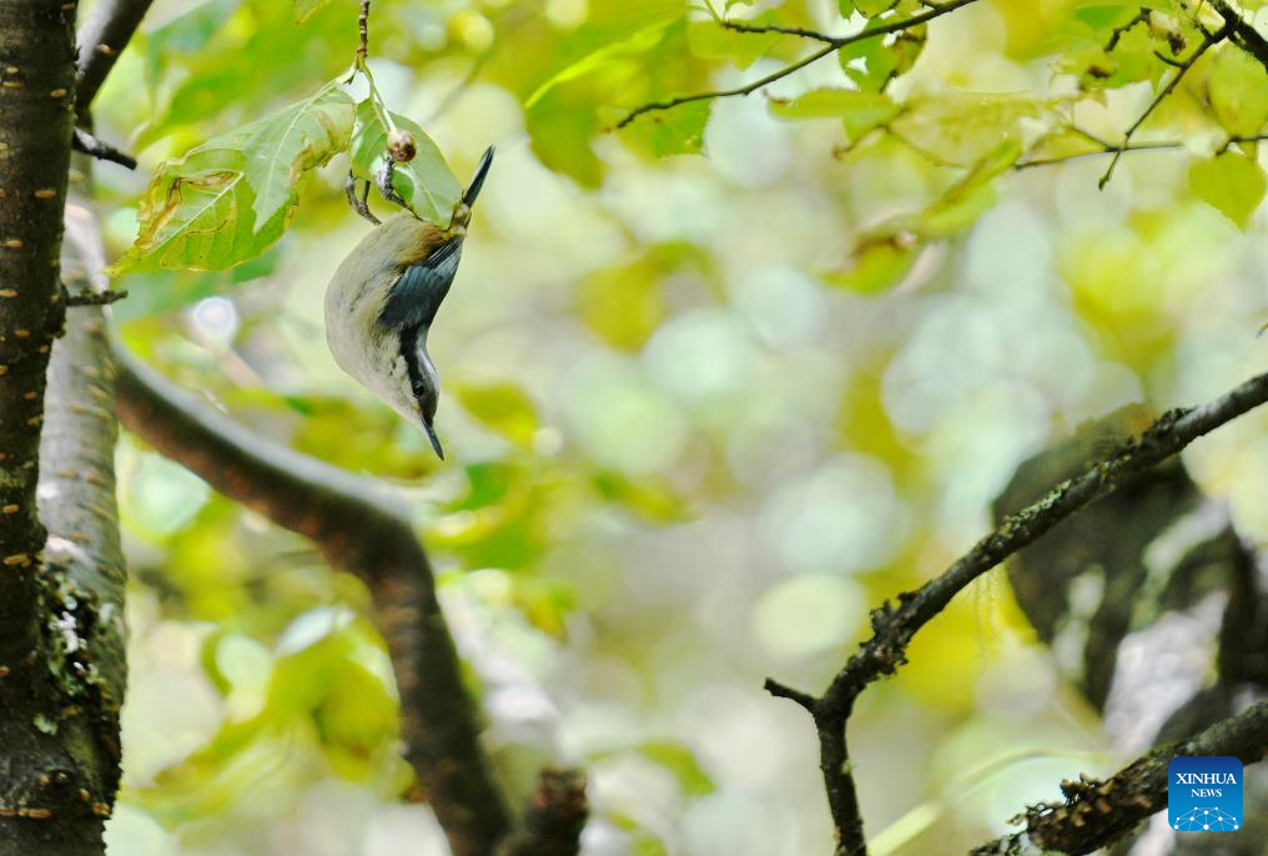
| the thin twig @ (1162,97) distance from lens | 703mm |
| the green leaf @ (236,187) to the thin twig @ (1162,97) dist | 366mm |
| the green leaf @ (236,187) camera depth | 645mm |
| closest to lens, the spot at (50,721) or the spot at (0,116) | The spot at (0,116) |
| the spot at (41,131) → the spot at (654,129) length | 267mm |
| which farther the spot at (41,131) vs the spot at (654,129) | The spot at (654,129) |
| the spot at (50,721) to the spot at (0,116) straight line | 292mm |
